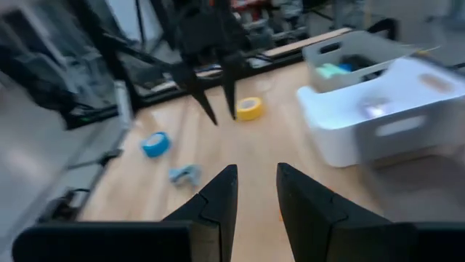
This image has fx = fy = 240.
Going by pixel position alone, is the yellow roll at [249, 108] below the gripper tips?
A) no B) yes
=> A
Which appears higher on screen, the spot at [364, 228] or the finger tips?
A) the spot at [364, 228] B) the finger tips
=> B
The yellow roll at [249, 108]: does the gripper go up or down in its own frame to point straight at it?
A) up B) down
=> B
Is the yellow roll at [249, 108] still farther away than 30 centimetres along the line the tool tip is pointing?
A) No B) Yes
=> B
